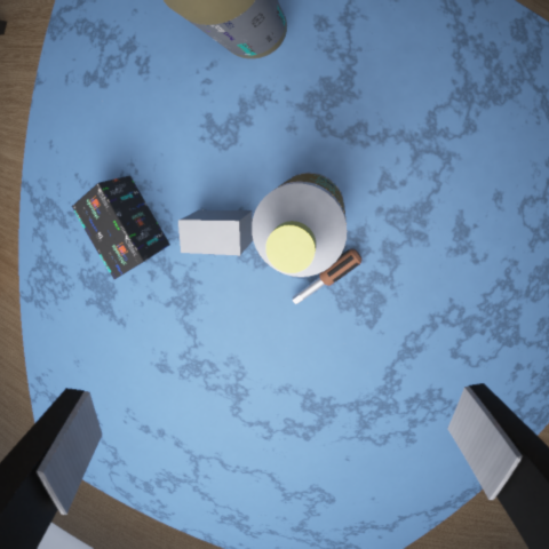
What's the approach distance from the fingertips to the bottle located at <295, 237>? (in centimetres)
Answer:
Approximately 13.6 cm.
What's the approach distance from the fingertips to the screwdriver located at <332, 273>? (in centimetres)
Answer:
Approximately 26.0 cm.
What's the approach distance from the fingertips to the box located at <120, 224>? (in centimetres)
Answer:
Approximately 26.7 cm.
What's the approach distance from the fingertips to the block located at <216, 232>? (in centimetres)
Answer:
Approximately 25.4 cm.
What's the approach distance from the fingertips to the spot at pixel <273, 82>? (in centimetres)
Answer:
Approximately 28.7 cm.
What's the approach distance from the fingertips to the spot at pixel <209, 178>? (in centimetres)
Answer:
Approximately 30.8 cm.
